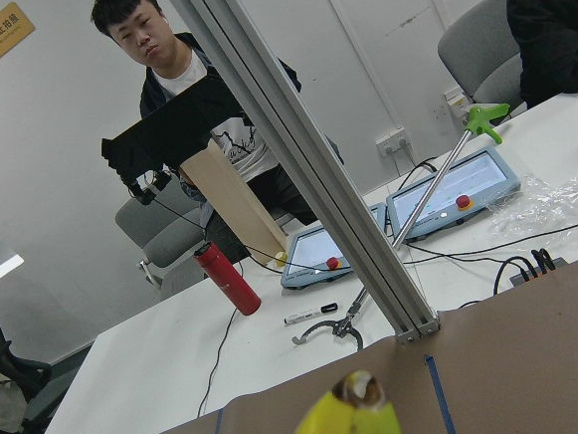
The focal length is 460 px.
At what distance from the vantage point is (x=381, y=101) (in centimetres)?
246.9

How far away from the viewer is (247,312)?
123.2 cm

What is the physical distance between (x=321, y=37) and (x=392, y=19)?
35.6 centimetres

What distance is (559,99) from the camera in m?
1.20

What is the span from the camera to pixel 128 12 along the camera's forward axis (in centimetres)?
142.7

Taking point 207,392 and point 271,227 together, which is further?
point 271,227

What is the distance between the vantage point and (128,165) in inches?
49.71

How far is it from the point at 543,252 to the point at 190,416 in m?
0.81

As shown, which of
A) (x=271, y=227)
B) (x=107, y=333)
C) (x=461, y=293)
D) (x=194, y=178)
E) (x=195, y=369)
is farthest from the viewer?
(x=107, y=333)

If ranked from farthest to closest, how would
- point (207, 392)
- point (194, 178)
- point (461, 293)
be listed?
1. point (194, 178)
2. point (207, 392)
3. point (461, 293)

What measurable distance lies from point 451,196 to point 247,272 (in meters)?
0.66

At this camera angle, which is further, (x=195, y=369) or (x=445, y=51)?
(x=445, y=51)

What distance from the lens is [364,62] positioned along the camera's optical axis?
2.38 meters

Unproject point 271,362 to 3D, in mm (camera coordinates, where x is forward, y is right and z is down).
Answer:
(1034, -40, 329)

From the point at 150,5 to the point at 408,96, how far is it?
1466 millimetres

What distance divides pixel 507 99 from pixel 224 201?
1194 mm

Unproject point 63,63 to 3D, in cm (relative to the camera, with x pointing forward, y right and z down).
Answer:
(239.4, -116.1, -79.1)

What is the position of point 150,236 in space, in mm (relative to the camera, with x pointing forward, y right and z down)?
(2630, -786, 111)

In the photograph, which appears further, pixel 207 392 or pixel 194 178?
pixel 194 178

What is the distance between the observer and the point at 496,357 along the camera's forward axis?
61.1 cm

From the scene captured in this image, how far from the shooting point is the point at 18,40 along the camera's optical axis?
233.0 centimetres

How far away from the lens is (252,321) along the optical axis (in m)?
1.21

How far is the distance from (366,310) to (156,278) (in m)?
1.92
